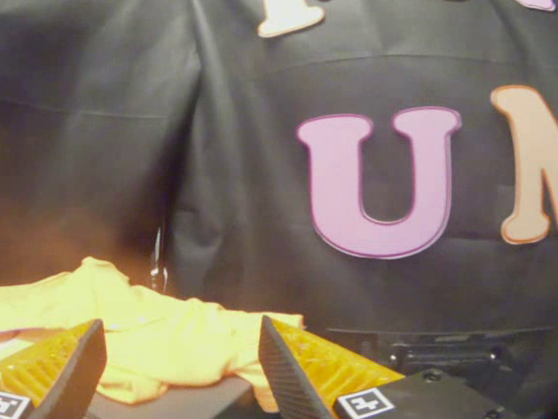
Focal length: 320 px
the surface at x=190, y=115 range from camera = 63.7cm
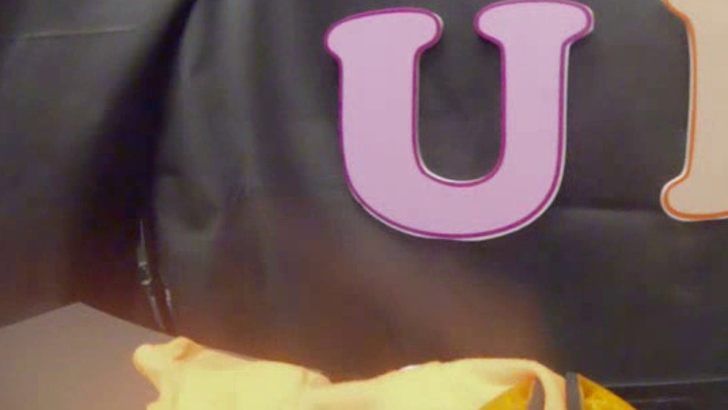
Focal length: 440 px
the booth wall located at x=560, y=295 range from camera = 44.0cm
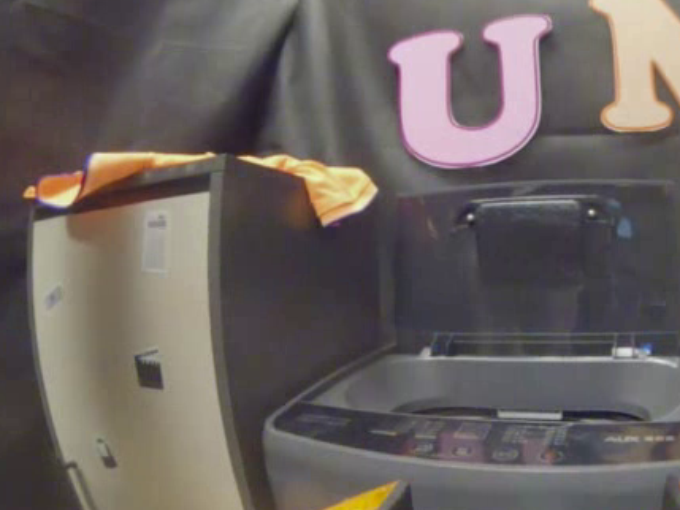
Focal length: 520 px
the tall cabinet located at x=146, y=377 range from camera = 49.7cm
